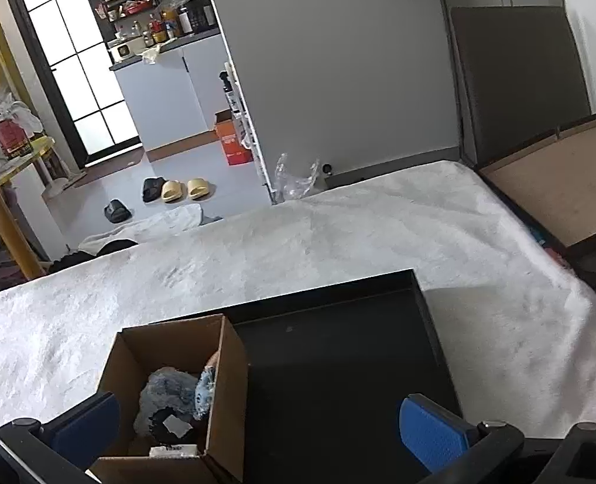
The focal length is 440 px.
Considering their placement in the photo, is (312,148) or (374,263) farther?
(312,148)

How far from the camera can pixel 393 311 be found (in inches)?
21.65

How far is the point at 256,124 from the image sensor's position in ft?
5.44

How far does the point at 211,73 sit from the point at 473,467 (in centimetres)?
274.9

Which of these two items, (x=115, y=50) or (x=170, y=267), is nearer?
(x=170, y=267)

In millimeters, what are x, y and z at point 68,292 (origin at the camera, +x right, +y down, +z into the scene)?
(-472, 97, 807)

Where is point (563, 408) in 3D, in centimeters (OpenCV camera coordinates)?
(28.1, 16.2, 36.9)

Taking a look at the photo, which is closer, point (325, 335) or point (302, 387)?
point (302, 387)

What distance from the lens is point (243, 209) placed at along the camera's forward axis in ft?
6.14

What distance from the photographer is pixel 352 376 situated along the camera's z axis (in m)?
0.48

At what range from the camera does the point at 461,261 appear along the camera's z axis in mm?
610

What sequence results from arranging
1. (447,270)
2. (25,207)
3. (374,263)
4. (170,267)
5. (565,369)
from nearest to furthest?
(565,369) → (447,270) → (374,263) → (170,267) → (25,207)

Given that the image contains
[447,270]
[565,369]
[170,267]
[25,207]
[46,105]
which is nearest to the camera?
[565,369]

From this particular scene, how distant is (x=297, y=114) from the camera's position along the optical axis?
1659 millimetres

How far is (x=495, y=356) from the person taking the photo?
1.475ft

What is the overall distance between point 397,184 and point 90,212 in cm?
204.5

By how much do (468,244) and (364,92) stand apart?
117.0cm

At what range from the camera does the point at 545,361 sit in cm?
41.8

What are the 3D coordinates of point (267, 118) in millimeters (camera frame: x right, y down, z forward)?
(-111, -482, 1653)

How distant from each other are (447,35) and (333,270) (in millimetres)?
1368

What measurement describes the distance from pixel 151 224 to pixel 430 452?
77.49 inches

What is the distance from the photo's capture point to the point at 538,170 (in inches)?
30.09

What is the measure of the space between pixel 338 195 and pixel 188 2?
2.34 metres
